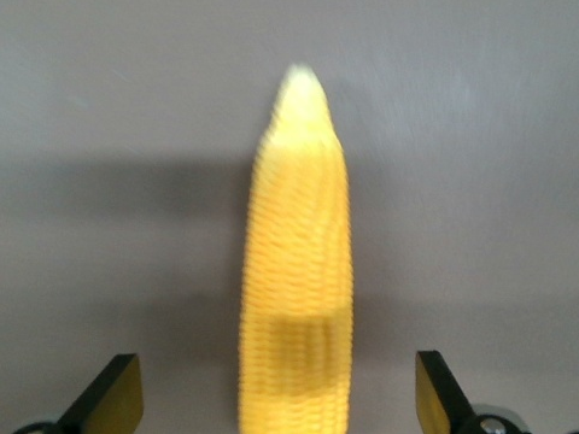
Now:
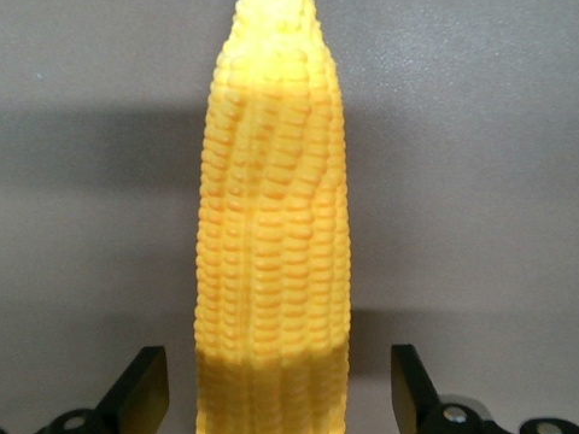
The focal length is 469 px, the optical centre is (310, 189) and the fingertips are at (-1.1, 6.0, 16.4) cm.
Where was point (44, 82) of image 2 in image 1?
[131, 149]
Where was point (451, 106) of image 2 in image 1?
[425, 167]
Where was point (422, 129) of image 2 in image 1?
[404, 182]
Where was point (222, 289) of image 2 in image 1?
[265, 299]
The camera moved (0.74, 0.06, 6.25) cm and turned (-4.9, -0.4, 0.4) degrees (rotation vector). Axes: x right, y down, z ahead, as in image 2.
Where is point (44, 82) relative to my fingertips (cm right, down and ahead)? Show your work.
In image 1: (131, 149)
Lens distortion: small
With the camera's turn undone = (131, 149) rotated by (4.9, 0.4, -0.4) degrees = (132, 110)
Parallax in x = 132 - 44 = 88 px
Pixels from centre = 132 - 310 = -178 px
Depth = (focal length * move right - pixels from centre * move ahead) / parallax = (469 * 0.74 - (-178) * 6.25) / 88 = (347.06 - (-1112.5)) / 88 = 1459.56 / 88 = 16.6 cm
Right of the camera: about -9.6 cm
Down from the camera: about -3.9 cm
Offset = (right, down, depth) - fingertips = (-9.6, -3.9, 16.6) - (-1.1, 6.0, 16.4) = (-8.5, -9.9, 0.2) cm
Between the fingers? no
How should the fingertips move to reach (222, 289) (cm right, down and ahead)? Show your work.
In image 1: (265, 299)
Lens distortion: small
With the camera's turn undone = (265, 299) rotated by (4.9, 0.4, -0.4) degrees = (270, 258)
Parallax in x = 270 - 222 = 48 px
Pixels from centre = 270 - 310 = -40 px
Depth = (focal length * move right - pixels from centre * move ahead) / parallax = (469 * 0.74 - (-40) * 6.25) / 48 = (347.06 - (-250)) / 48 = 597.06 / 48 = 12.4 cm
Right of the camera = (x - centre x) * depth / focal length = (222 - 310) * 12.4 / 469 = -2.3 cm
Down from the camera = (y - centre y) * depth / focal length = (289 - 189) * 12.4 / 469 = 2.6 cm
Offset = (right, down, depth) - fingertips = (-2.3, 2.6, 12.4) - (-1.1, 6.0, 16.4) = (-1.2, -3.4, -4.0) cm
Between the fingers? no
